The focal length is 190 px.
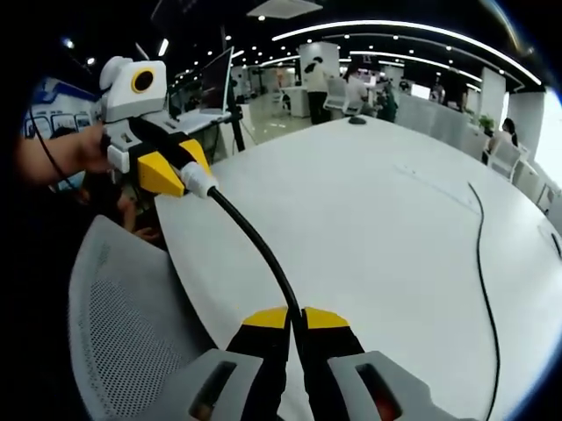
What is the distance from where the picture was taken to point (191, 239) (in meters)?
0.322

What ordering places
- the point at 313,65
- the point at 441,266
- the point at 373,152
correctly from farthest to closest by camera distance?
1. the point at 313,65
2. the point at 373,152
3. the point at 441,266

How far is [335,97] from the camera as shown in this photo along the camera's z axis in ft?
8.062

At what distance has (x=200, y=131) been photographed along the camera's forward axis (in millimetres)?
486

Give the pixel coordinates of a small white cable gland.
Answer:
[199, 184]

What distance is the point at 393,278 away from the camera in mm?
231

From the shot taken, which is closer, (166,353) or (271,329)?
(271,329)

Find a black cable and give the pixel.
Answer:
[255,241]

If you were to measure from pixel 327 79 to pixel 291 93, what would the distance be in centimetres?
126.9

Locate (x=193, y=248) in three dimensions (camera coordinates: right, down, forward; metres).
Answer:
(-0.174, 0.057, 0.306)

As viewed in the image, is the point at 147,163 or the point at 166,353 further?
the point at 166,353

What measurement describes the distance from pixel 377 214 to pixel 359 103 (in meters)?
2.952

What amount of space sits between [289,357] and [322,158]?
499mm

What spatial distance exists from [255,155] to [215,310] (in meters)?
0.490

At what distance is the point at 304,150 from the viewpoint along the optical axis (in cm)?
58.0

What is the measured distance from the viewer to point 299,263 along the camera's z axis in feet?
0.886

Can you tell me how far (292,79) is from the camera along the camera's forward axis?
4.311m

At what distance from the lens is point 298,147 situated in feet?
1.977

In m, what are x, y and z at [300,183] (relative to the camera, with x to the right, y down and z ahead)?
(0.028, -0.080, 0.429)
